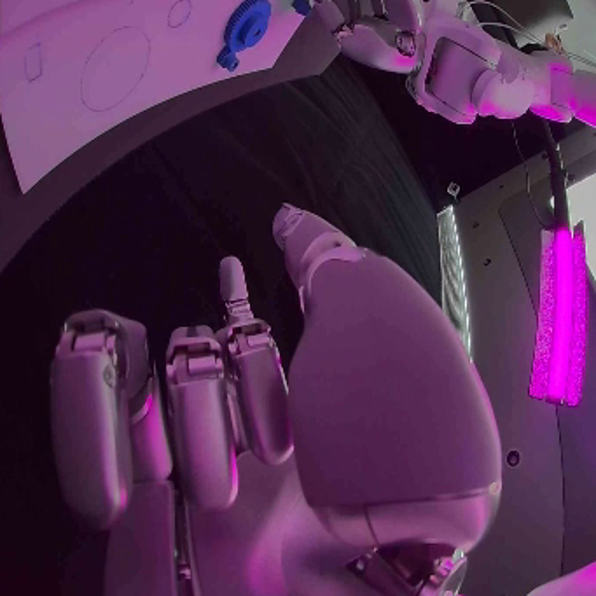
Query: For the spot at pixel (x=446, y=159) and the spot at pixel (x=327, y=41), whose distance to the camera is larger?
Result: The spot at pixel (x=446, y=159) sits farther back.
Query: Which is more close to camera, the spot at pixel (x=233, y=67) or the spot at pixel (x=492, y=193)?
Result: The spot at pixel (x=233, y=67) is closer.
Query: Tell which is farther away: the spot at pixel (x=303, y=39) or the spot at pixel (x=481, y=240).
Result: The spot at pixel (x=481, y=240) is deeper.
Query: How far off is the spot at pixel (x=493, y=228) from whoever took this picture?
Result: It's about 1.85 m away.
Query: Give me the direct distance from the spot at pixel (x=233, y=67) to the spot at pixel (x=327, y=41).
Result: Best guess: 0.39 m.
